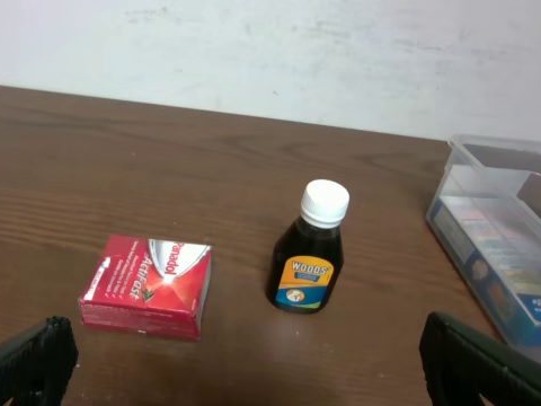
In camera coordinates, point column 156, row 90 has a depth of 582 mm.
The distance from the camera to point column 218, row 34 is 531 mm.
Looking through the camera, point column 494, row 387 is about 72 mm away.
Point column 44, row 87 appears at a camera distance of 575 mm.
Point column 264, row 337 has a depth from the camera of 279 mm.
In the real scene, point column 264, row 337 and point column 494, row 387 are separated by 224 mm, point to point.
